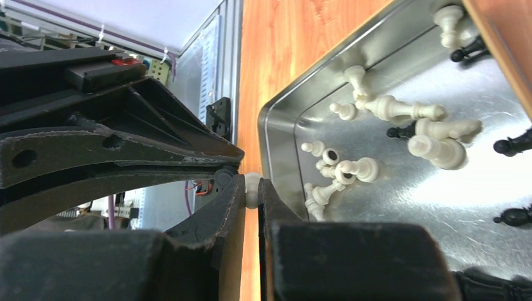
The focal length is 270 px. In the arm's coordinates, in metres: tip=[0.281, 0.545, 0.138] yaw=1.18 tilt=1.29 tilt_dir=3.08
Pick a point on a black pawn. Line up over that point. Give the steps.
Black pawn: at (396, 132)
Where the gripper would land: (364, 193)
Offset right in the image ~ 0.037 m
Offset up in the image ~ 0.041 m
Image right, in the arm's axes = (cos(yaw), sin(yaw)) = (cos(1.18), sin(1.18)) = (0.381, 0.925)
Image up, in the arm's axes = (-sin(yaw), cos(yaw)) = (-0.925, 0.381)
Move = offset right * image right + offset up * image up = 0.037 * (0.381, 0.925) + 0.041 * (-0.925, 0.381) = (-0.024, 0.050) m
Target = tip + move = (0.281, 0.545) + (-0.024, 0.050) = (0.257, 0.595) m
Length of the move = sqrt((-0.024)**2 + 0.050**2) = 0.055 m
Lined up to begin with (within 0.02 m)? 0.055 >= 0.02, so no
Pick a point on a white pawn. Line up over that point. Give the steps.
White pawn: at (362, 167)
Where the gripper would land: (364, 193)
Offset right in the image ~ 0.008 m
Offset up in the image ~ 0.020 m
Image right, in the arm's axes = (cos(yaw), sin(yaw)) = (cos(1.18), sin(1.18)) = (0.381, 0.925)
Image up, in the arm's axes = (-sin(yaw), cos(yaw)) = (-0.925, 0.381)
Move = offset right * image right + offset up * image up = 0.008 * (0.381, 0.925) + 0.020 * (-0.925, 0.381) = (-0.015, 0.015) m
Target = tip + move = (0.281, 0.545) + (-0.015, 0.015) = (0.266, 0.560) m
Length of the move = sqrt((-0.015)**2 + 0.015**2) = 0.021 m
Lined up to begin with (within 0.02 m)? 0.021 >= 0.02, so no
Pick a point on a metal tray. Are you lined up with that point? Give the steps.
Metal tray: at (451, 200)
Where the gripper would land: (364, 193)
Offset right in the image ~ 0.061 m
Offset up in the image ~ -0.009 m
Image right, in the arm's axes = (cos(yaw), sin(yaw)) = (cos(1.18), sin(1.18)) = (0.381, 0.925)
Image up, in the arm's axes = (-sin(yaw), cos(yaw)) = (-0.925, 0.381)
Move = offset right * image right + offset up * image up = 0.061 * (0.381, 0.925) + (-0.009) * (-0.925, 0.381) = (0.032, 0.053) m
Target = tip + move = (0.281, 0.545) + (0.032, 0.053) = (0.313, 0.598) m
Length of the move = sqrt(0.032**2 + 0.053**2) = 0.062 m
Lined up (within 0.02 m)? 0.062 >= 0.02, so no
